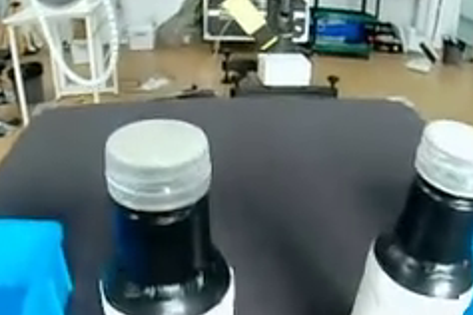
Does the cap @ (158, 160) measure less than 0.015 m from side to side? (yes/no) No.
Say which is nearer to the lens: the cap @ (158, 160) or the bottle @ (416, 296). The cap.
